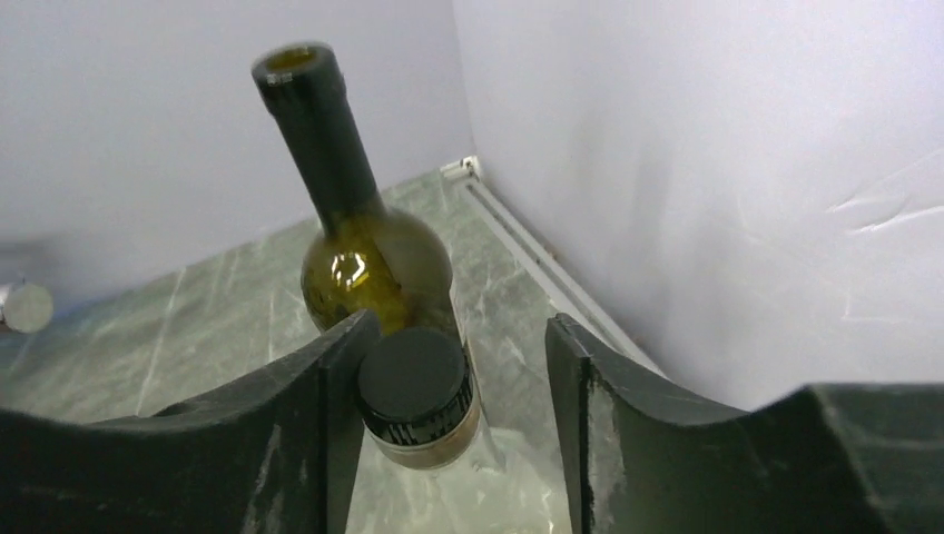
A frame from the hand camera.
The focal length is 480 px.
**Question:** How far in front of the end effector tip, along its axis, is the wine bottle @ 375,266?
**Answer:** 5.6 cm more.

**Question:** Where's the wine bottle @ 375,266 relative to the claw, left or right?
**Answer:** From what I can see, left.

